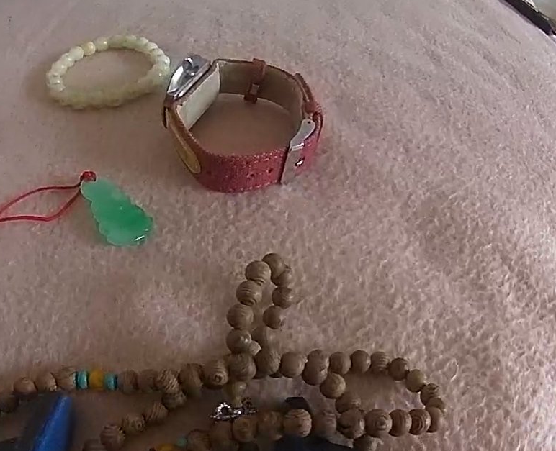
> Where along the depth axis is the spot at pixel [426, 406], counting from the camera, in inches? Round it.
5 in from the camera.
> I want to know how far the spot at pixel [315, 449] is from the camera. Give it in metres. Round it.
The depth is 0.09 m.
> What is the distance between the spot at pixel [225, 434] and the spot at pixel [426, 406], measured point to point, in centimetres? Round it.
My estimate is 6 cm.
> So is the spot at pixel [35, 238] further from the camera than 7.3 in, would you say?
No
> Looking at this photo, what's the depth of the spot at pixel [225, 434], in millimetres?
Approximately 104 mm.
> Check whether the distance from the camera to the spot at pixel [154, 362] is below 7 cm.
No
